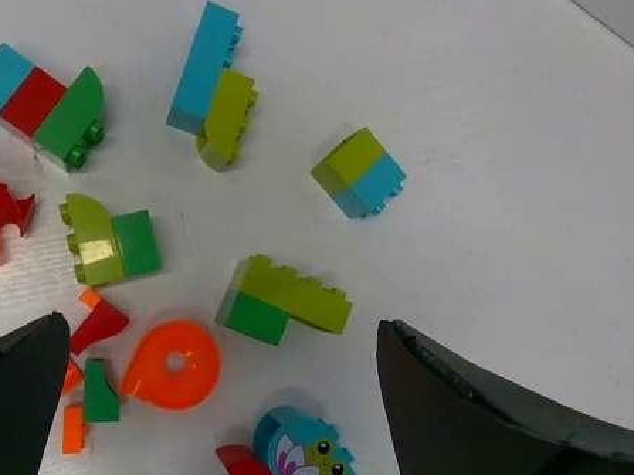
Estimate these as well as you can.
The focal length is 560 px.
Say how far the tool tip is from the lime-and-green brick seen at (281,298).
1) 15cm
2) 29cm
1
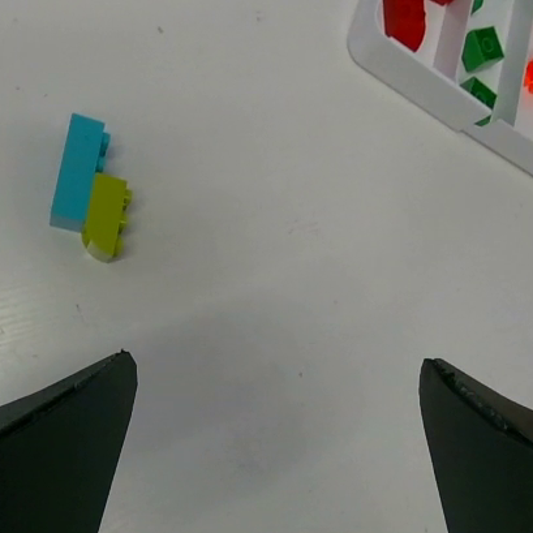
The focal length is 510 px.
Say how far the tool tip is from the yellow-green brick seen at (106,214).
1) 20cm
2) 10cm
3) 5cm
1
